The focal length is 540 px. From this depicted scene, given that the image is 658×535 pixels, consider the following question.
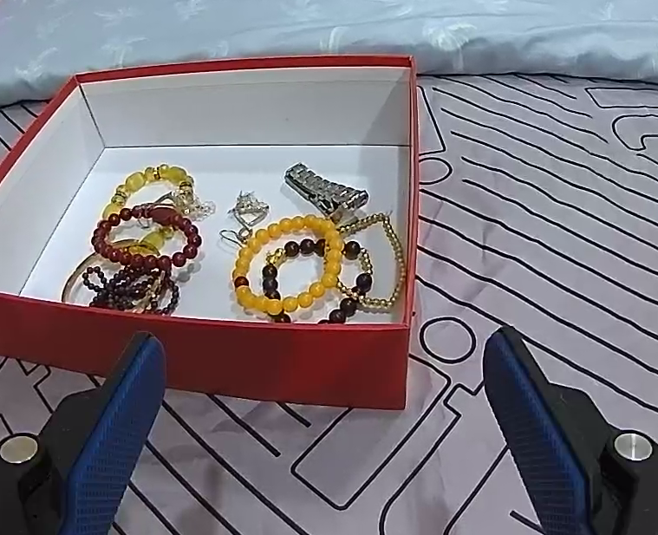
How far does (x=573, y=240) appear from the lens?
0.895 ft

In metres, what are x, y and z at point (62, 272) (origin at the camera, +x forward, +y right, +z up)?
(0.293, -0.158, -0.006)

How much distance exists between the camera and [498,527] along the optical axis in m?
0.189

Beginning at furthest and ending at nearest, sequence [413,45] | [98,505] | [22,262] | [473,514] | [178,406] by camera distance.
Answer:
[413,45] → [22,262] → [178,406] → [473,514] → [98,505]

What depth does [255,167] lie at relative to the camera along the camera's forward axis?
0.336 metres

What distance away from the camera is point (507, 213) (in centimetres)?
29.0

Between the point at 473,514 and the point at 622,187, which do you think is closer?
the point at 473,514

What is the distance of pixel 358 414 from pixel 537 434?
148 millimetres

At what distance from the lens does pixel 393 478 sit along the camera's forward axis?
208 mm

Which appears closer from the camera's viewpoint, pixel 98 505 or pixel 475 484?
pixel 98 505

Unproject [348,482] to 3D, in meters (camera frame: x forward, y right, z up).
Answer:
(0.209, 0.008, -0.089)

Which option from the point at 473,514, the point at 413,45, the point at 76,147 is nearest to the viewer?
the point at 473,514

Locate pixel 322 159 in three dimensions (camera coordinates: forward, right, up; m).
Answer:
(0.336, -0.004, 0.068)

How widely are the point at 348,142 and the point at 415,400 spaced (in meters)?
0.178

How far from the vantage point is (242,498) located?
0.681 ft

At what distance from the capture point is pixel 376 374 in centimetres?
20.2

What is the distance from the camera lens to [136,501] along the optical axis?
208mm

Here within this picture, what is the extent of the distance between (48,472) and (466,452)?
0.587 ft

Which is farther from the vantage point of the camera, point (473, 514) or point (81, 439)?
point (473, 514)

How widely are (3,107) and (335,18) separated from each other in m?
0.319

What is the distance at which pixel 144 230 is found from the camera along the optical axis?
0.309m

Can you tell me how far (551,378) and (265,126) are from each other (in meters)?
0.229

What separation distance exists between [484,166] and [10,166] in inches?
11.19
